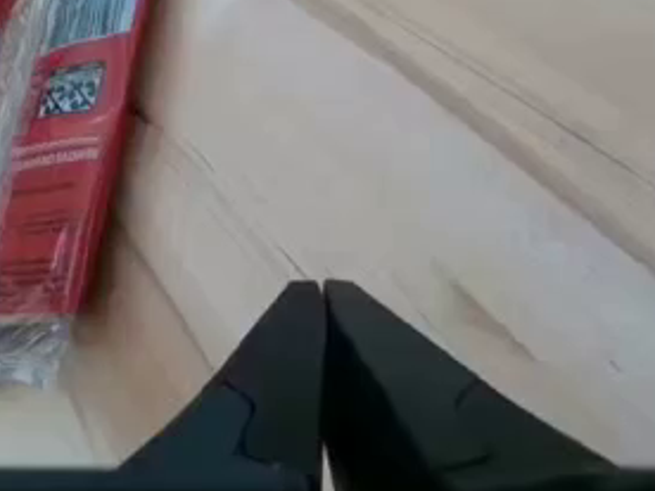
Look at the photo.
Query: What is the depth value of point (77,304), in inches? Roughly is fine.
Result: Around 8 inches.
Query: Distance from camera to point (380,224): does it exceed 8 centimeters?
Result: Yes.
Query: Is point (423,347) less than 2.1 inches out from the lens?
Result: No.
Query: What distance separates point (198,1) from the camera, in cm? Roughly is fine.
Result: Around 22 centimeters.
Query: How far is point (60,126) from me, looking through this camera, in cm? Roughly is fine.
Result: Around 21 centimeters.
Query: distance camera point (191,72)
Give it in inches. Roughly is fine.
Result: Around 8 inches.
